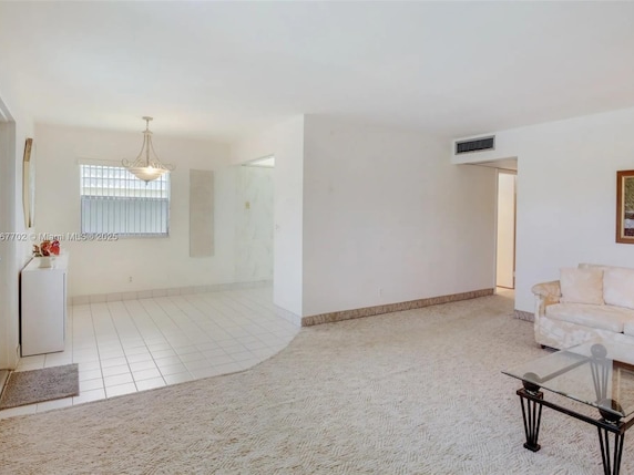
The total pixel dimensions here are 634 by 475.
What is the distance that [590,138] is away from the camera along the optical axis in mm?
4563

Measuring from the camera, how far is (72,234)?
19.8 ft

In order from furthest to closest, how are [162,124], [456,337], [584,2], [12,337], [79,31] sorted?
[162,124]
[456,337]
[12,337]
[79,31]
[584,2]

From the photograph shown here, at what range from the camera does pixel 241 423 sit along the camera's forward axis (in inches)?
104

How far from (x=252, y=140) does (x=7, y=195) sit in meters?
3.43

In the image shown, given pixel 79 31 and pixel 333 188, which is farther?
pixel 333 188

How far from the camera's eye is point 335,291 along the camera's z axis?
5.17m

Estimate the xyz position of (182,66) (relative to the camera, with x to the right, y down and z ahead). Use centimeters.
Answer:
(-109, -138, 329)

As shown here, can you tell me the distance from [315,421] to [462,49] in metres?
2.76

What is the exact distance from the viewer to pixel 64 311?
4085 mm

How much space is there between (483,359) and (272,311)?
292cm

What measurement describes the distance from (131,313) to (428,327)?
3.94 metres

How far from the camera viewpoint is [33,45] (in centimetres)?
295

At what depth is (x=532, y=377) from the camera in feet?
8.01

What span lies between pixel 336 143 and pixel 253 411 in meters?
3.37

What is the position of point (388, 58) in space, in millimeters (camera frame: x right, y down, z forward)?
(536, -1341, 2990)

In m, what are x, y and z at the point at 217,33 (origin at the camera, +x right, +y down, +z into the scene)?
(-0.65, -1.34, 2.67)

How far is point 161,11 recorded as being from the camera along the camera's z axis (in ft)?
7.88

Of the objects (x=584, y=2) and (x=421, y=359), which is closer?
(x=584, y=2)

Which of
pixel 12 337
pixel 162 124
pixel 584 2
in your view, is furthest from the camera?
pixel 162 124

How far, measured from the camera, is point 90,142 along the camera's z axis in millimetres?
6078

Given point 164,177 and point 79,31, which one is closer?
point 79,31

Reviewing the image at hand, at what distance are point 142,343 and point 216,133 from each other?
325 cm
